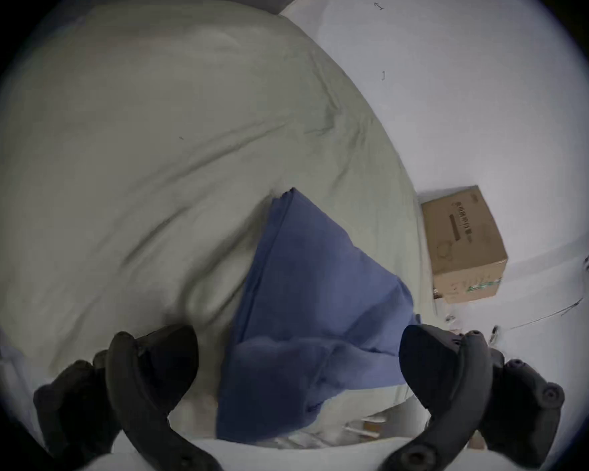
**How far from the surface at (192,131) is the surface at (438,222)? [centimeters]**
Best guess: 136.7 cm.

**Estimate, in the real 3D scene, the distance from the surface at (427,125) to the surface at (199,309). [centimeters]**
About 123.4 cm, straight-line.

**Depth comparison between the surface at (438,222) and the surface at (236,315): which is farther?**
That would be the surface at (438,222).

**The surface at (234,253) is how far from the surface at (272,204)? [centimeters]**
It comes to 5.2 cm.

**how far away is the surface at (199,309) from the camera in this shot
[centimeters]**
9.0 cm, roughly.

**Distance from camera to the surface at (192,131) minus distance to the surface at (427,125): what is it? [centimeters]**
About -65.9 cm.

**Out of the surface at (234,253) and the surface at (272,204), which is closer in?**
Closer: the surface at (234,253)

